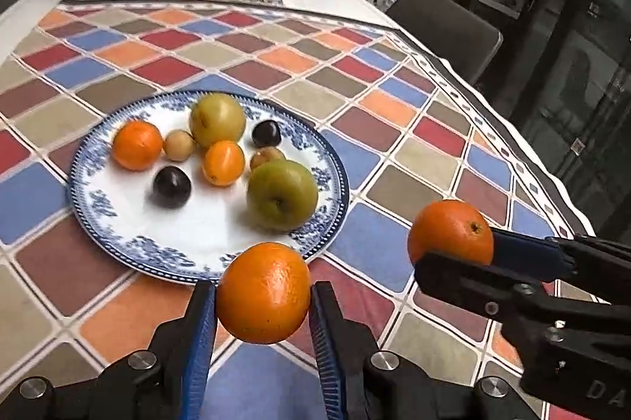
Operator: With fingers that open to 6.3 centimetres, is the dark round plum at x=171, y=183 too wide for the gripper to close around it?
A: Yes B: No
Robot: B: No
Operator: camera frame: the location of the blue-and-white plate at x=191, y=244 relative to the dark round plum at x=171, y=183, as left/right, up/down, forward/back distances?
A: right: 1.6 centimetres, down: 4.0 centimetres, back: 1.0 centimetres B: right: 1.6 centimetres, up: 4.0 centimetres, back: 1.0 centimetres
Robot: A: right: 1.6 centimetres, down: 4.0 centimetres, back: 1.0 centimetres
